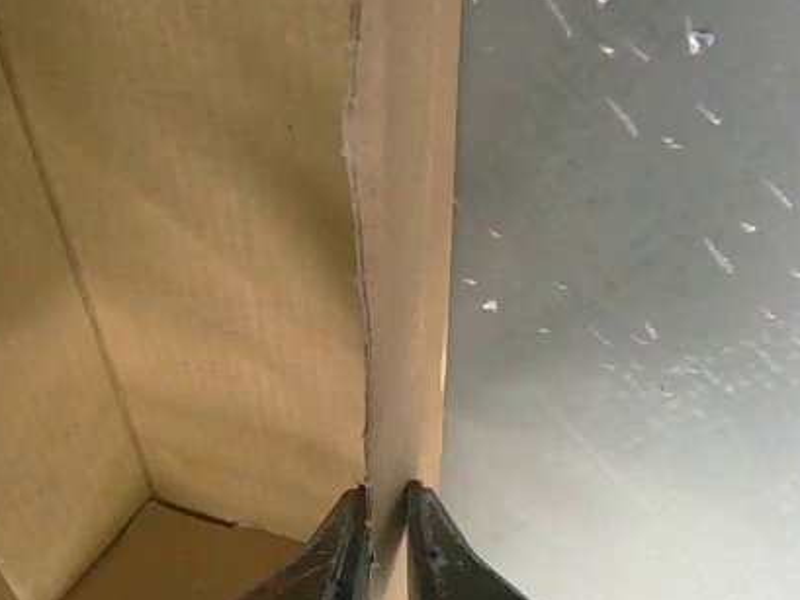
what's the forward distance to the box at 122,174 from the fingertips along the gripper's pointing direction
5.1 centimeters

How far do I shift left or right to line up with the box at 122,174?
left: 5.4 centimeters

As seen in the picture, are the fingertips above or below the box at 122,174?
below

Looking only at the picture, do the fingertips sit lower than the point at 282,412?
yes

